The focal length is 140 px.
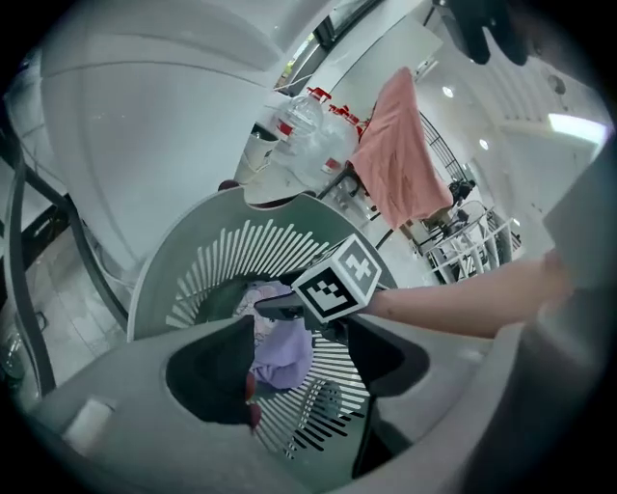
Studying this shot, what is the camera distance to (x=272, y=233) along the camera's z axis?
10.03 inches

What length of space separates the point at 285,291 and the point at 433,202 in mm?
818

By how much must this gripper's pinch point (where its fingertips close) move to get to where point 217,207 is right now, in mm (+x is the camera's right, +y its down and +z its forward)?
(-94, -91, 22)

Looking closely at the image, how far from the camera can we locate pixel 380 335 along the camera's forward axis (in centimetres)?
5.6

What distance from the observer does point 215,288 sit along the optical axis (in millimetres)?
297

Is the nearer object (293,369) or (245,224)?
(245,224)

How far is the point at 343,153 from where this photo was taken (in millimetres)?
742

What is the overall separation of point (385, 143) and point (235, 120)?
0.69 m

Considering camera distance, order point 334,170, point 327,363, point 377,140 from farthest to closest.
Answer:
point 334,170 → point 377,140 → point 327,363

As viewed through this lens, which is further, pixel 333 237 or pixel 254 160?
pixel 254 160

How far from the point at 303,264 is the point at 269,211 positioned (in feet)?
0.53

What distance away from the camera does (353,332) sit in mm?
78

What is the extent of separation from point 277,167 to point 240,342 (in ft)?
3.12

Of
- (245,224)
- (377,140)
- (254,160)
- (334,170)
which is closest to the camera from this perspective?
(245,224)

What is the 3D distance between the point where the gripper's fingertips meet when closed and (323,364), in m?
0.27

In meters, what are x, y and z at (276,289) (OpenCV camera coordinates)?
(-0.067, 0.110, 0.349)

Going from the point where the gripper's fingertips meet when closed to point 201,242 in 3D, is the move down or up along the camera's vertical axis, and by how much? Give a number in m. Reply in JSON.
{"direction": "up", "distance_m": 0.057}

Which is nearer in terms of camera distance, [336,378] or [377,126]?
[336,378]

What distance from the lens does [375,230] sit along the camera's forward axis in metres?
1.27

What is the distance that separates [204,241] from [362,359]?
0.18 m

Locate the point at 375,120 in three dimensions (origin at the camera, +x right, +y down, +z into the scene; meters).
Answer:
(0.407, -0.708, 0.620)

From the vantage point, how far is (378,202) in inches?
29.11

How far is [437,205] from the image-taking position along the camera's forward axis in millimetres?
583

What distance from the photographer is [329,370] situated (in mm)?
252

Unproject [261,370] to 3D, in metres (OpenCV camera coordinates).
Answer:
(-0.092, 0.276, 0.258)

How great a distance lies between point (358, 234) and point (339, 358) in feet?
0.86

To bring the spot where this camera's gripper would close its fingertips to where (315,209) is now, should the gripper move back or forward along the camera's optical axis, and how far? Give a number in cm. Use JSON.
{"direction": "forward", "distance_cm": 12.4}
